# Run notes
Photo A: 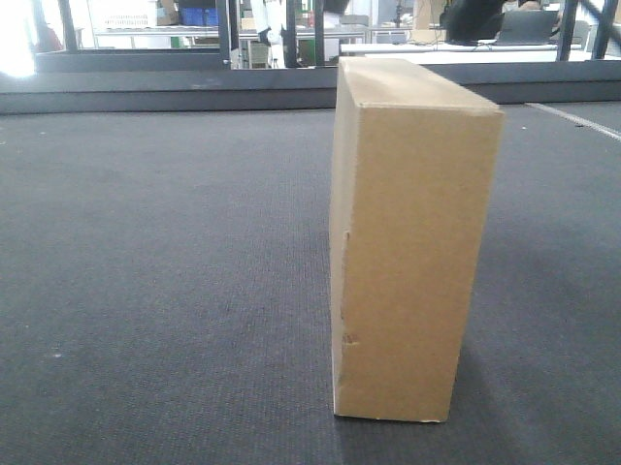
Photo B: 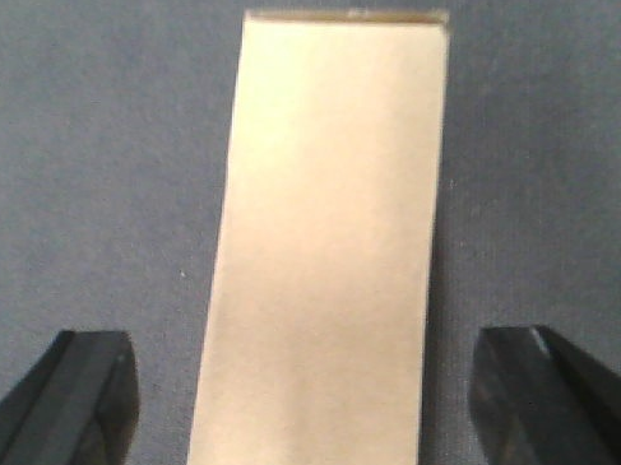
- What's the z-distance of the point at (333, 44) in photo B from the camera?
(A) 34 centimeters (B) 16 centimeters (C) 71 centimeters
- (B) 16 centimeters
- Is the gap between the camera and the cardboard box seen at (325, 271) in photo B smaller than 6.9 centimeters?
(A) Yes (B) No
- (B) No
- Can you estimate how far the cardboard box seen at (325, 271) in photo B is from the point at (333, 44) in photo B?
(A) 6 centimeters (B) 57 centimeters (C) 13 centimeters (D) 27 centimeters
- (A) 6 centimeters
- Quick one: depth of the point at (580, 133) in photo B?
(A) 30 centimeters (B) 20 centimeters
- (A) 30 centimeters
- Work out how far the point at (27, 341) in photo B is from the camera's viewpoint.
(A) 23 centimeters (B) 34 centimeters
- (B) 34 centimeters
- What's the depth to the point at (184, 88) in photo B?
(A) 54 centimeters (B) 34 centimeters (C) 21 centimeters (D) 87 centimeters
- (B) 34 centimeters
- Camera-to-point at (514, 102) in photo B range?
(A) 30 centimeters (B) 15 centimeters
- (A) 30 centimeters
